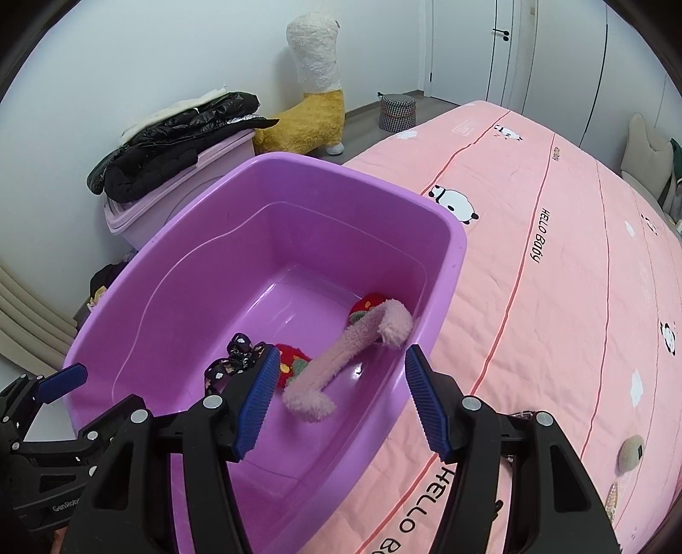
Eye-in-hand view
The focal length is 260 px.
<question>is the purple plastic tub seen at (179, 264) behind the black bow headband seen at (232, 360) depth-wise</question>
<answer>No</answer>
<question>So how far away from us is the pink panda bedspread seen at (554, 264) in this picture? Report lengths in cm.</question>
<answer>39.3</answer>
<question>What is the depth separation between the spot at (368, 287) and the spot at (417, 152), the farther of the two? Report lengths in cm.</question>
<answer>23.5</answer>
